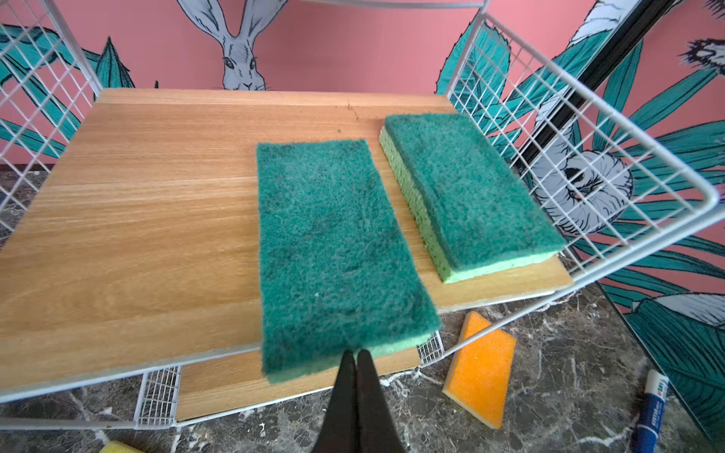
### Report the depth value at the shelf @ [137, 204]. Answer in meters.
Approx. 0.140 m.

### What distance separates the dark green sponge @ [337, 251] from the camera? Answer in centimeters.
Approx. 12.0 cm.

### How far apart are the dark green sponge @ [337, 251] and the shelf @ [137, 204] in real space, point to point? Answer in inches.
Approx. 4.6 in.

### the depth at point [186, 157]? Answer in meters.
Approx. 0.164 m.

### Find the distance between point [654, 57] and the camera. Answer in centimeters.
Approx. 44.1 cm.

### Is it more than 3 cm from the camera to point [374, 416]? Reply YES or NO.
YES.

